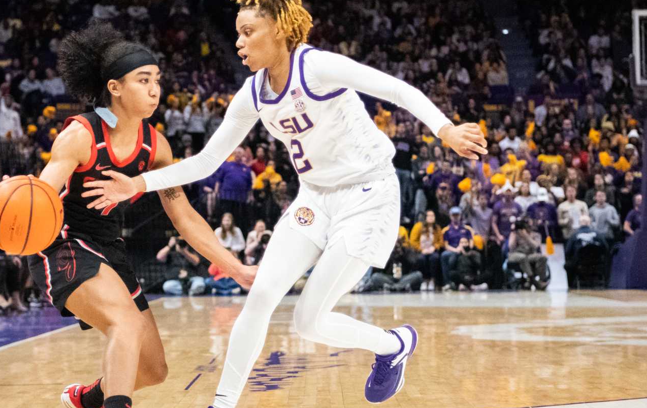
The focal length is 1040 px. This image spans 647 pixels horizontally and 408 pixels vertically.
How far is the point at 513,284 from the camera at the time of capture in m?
17.6

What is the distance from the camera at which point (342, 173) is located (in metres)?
4.77

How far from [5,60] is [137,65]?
19.4m

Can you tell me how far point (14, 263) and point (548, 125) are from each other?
1150 centimetres

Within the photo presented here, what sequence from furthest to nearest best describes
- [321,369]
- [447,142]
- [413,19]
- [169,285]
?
[413,19]
[169,285]
[321,369]
[447,142]

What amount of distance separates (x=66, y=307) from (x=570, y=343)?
18.0 feet

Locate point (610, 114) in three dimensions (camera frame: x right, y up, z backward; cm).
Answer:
(571, 180, -2144)

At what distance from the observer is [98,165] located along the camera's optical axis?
454cm

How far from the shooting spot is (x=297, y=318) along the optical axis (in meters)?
4.73

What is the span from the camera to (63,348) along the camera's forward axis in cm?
911

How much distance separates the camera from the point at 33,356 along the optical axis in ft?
27.7

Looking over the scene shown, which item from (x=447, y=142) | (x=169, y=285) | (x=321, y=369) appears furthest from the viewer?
(x=169, y=285)

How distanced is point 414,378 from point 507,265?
11.0 metres

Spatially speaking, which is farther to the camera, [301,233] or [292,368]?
[292,368]

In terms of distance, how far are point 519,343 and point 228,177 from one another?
32.6 feet

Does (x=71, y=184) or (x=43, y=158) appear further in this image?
(x=43, y=158)

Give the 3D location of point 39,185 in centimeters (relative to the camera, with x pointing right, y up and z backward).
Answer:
(-114, 8, -413)

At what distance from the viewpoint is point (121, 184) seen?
4405 millimetres

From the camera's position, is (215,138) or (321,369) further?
(321,369)

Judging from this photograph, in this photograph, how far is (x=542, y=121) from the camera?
22008 millimetres

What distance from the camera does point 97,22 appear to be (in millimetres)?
4874

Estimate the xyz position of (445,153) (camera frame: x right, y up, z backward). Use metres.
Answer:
(2.18, 0.90, -18.97)

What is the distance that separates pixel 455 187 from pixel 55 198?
49.0ft
